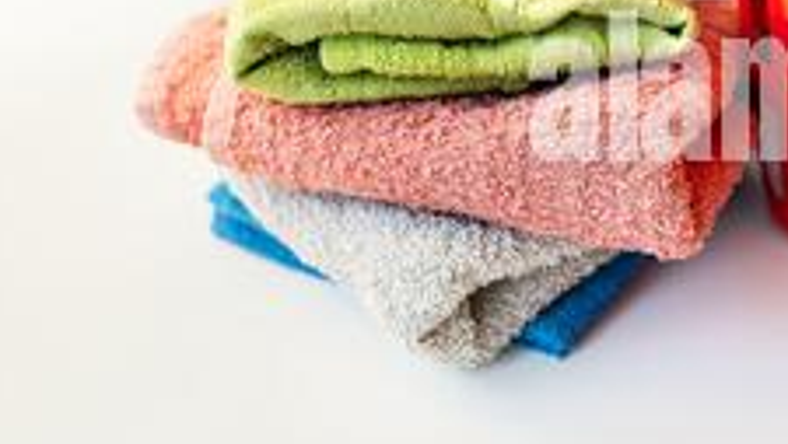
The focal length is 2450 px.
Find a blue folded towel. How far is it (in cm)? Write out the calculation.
Location: (534, 333)
Edges: (211, 225), (607, 309)
Size in the image = sqrt((607 - 211)^2 + (309 - 225)^2) = 405 px
True size: about 17.2 cm
Distance from the camera = focal length * true size / size in the image = 2450 * 17.2 / 405 = 104.0 cm
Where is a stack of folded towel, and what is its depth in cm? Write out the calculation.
Location: (457, 92)
Edges: (190, 22), (737, 176)
Size in the image = sqrt((737 - 190)^2 + (176 - 22)^2) = 568 px
True size: about 23.3 cm
Distance from the camera = focal length * true size / size in the image = 2450 * 23.3 / 568 = 100.5 cm
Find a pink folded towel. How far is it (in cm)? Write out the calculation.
Location: (467, 148)
Edges: (138, 106), (733, 176)
Size in the image = sqrt((733 - 138)^2 + (176 - 106)^2) = 599 px
True size: about 24.4 cm
Distance from the camera = focal length * true size / size in the image = 2450 * 24.4 / 599 = 99.8 cm
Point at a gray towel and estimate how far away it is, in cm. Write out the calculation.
Location: (425, 267)
Edges: (225, 176), (551, 302)
Size in the image = sqrt((551 - 225)^2 + (302 - 176)^2) = 350 px
True size: about 14.5 cm
Distance from the camera = focal length * true size / size in the image = 2450 * 14.5 / 350 = 101.5 cm
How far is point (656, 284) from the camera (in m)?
1.084
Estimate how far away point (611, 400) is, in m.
1.016
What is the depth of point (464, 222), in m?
1.013
